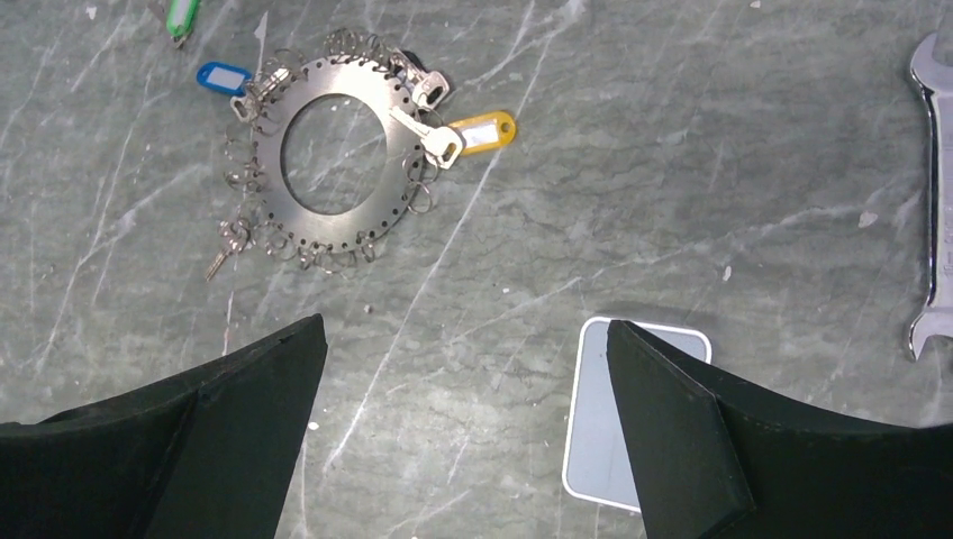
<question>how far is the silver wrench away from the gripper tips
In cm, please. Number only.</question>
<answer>26.3</answer>
